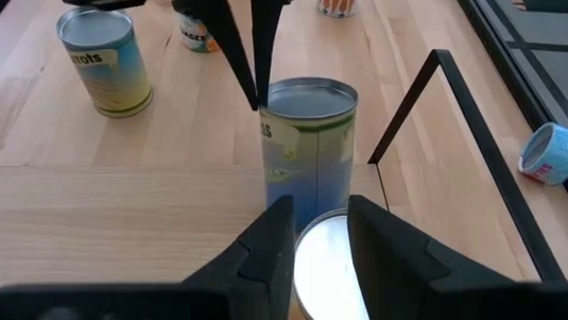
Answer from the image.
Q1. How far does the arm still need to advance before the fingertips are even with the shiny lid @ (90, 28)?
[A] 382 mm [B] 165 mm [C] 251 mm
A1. C

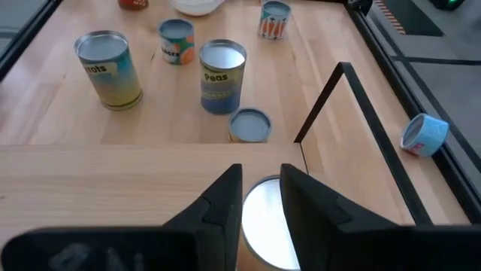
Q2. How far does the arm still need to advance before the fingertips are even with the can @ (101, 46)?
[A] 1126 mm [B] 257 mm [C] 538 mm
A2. B

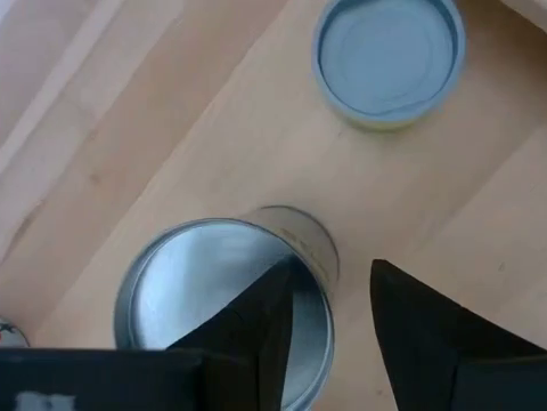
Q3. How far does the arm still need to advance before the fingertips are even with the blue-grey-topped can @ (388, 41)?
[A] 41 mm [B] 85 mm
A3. B

